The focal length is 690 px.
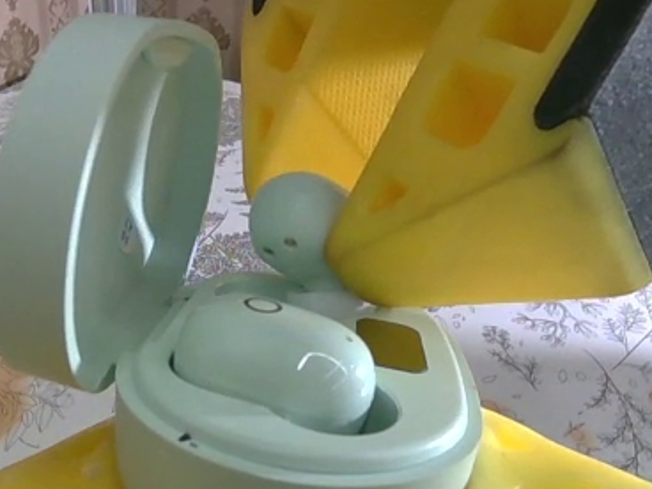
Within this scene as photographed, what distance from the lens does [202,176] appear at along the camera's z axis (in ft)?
0.357

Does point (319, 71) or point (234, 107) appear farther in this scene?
point (234, 107)

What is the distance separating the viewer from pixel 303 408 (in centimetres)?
6.5

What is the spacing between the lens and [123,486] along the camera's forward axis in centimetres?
6.9

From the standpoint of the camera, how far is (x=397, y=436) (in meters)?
0.064

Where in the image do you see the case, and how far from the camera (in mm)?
[286, 470], 59 mm

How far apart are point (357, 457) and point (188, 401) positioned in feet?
0.053

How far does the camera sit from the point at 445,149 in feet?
0.268

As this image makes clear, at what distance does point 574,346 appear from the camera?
1.439 ft

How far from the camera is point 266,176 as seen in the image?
10.7 centimetres

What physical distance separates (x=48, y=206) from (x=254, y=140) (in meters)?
0.058

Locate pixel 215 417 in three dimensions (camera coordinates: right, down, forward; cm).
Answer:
(-1.0, 1.5, 6.2)

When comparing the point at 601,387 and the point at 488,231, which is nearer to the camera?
the point at 488,231

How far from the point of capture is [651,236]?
86mm

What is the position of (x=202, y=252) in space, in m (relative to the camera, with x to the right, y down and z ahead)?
(-0.086, 0.005, 0.477)

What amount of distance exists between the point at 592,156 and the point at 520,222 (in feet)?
0.038

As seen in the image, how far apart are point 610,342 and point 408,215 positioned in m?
0.404

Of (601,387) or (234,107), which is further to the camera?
(234,107)
